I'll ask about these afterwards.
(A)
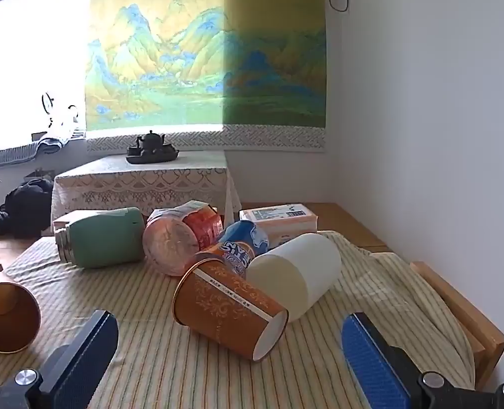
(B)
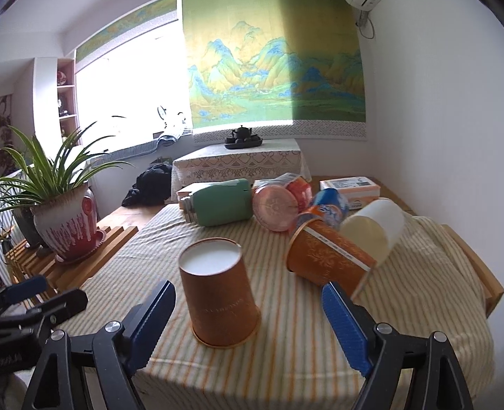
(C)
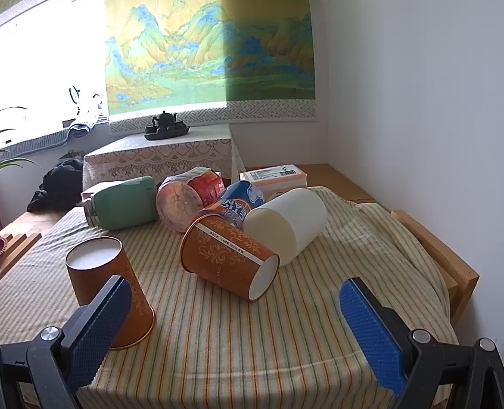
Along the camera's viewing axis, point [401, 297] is 23.8 centimetres out.
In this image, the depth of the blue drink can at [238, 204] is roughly 34.7 centimetres.
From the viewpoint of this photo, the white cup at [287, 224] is 28.1 centimetres away.
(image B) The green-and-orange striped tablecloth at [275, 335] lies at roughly 17.8 centimetres from the camera.
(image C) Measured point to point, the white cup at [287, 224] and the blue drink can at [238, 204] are 8.9 centimetres apart.
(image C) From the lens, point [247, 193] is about 37.9 centimetres away.
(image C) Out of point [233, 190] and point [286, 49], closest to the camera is point [233, 190].
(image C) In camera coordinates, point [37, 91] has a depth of 181.0 centimetres.
